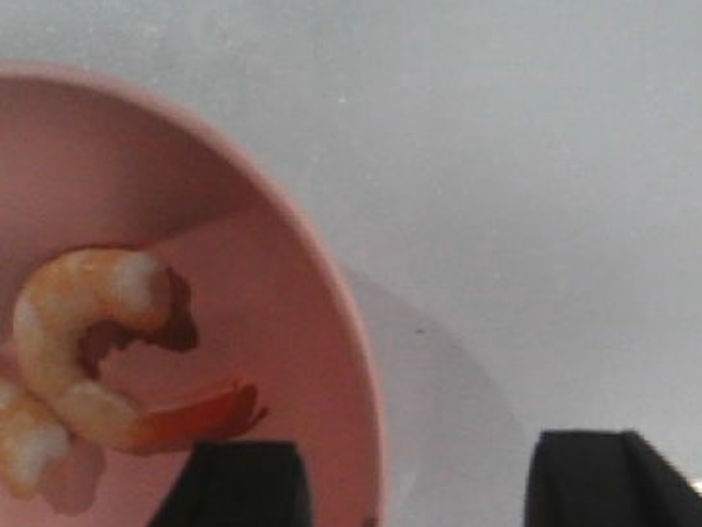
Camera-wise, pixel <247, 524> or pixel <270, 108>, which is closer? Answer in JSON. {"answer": "pixel <247, 524>"}
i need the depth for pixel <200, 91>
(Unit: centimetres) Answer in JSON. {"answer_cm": 22.1}
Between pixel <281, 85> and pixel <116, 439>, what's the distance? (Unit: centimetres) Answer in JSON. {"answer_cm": 8.7}
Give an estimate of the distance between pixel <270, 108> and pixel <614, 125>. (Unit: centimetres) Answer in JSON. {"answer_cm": 7.8}
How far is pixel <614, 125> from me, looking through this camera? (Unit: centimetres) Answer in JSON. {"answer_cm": 20.9}
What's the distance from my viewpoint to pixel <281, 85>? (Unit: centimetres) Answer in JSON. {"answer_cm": 21.9}
